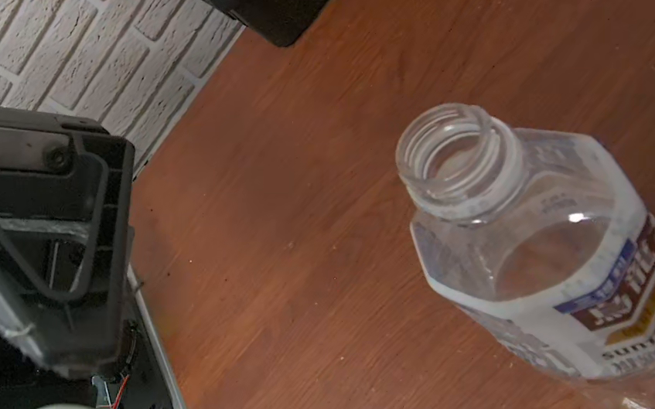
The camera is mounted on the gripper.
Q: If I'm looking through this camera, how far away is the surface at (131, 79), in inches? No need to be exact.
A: Its depth is about 28 in.
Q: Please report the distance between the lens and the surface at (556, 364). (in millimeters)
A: The surface at (556, 364) sits about 225 mm away.
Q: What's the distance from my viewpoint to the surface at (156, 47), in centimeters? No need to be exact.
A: Estimated at 71 cm.
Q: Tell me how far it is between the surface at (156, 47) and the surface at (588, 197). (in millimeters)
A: About 647 mm apart.
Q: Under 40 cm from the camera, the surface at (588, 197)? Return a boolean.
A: true
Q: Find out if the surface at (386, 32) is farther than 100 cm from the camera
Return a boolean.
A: false
